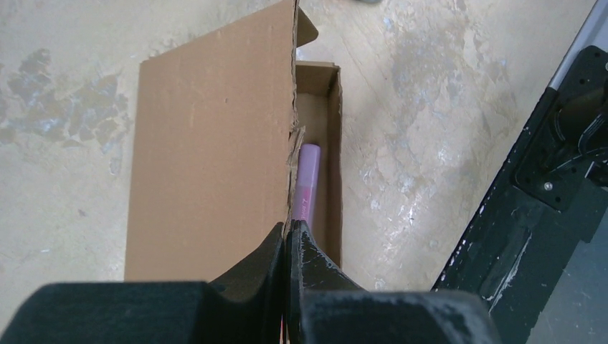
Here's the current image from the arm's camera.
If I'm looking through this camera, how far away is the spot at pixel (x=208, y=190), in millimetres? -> 216 millimetres.
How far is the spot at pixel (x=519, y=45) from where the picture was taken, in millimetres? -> Close to 379 millimetres.
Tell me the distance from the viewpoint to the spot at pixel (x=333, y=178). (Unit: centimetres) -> The depth is 33.3 centimetres.
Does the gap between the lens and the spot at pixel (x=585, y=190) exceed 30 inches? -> no
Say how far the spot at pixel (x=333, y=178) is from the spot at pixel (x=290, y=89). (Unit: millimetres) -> They're about 166 millimetres apart.
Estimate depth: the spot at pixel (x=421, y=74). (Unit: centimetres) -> Its depth is about 36.9 centimetres.
